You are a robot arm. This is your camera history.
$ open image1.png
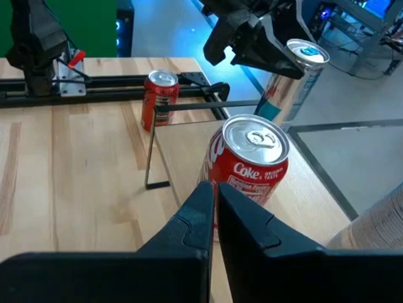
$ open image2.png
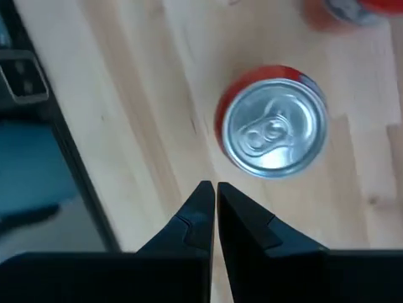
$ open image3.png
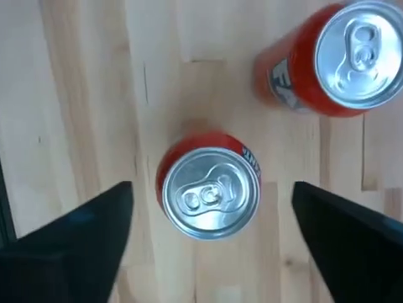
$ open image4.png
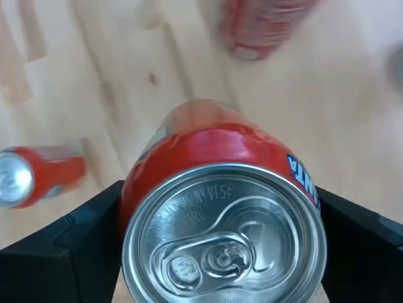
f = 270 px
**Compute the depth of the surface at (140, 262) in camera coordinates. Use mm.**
73

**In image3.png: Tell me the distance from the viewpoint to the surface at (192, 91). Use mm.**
263

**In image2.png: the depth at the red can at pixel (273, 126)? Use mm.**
146

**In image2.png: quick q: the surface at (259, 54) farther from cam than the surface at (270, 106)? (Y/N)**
Y

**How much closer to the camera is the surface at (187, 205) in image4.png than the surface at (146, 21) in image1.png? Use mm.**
2813

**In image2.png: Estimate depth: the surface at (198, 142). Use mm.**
282

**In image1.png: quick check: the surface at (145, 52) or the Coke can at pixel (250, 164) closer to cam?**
Coke can at pixel (250, 164)

